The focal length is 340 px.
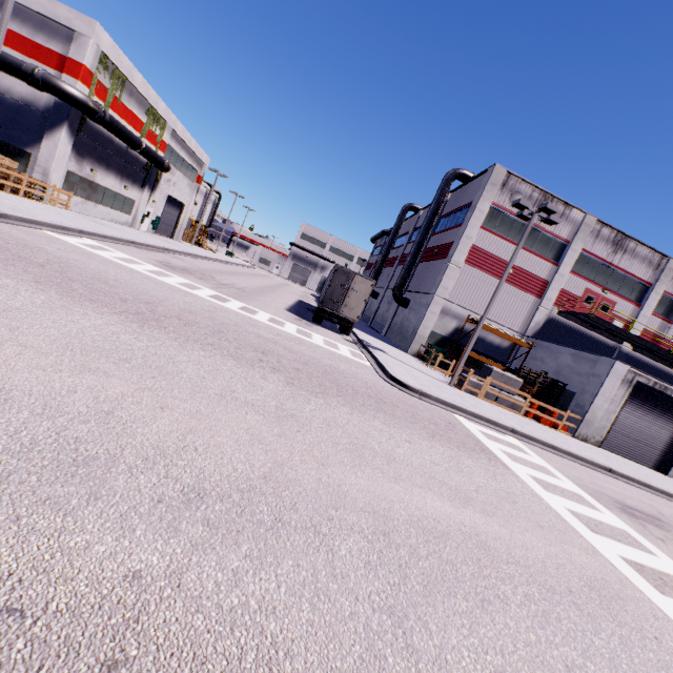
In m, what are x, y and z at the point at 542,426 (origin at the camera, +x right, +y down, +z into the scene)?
(11.06, 4.84, 18.11)

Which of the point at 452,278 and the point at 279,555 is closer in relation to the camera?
the point at 279,555

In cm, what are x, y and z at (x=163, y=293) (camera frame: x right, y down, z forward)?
(-596, -147, 1160)

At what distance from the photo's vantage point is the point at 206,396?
561 cm

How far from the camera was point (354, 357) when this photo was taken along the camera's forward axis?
51.9 ft

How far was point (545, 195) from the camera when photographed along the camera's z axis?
2475cm

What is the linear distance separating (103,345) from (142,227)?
34056 millimetres

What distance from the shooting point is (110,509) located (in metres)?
2.88

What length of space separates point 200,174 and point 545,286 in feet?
131

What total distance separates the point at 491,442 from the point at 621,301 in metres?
24.3

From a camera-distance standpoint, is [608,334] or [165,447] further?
[608,334]

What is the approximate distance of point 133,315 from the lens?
8.00 metres

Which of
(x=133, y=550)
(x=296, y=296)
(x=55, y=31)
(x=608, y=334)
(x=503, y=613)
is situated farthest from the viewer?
(x=296, y=296)

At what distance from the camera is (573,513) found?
772 cm

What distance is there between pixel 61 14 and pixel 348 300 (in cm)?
2338

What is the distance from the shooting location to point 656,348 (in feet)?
79.0

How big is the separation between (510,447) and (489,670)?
9702 mm

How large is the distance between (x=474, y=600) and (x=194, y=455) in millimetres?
3543

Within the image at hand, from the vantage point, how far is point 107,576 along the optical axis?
237 centimetres

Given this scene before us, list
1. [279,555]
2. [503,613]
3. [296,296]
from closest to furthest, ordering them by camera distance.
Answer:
[279,555]
[503,613]
[296,296]

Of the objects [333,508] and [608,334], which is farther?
[608,334]

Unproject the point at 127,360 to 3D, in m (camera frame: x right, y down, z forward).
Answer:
(-3.53, 0.40, 5.69)

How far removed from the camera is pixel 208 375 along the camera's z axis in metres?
6.48
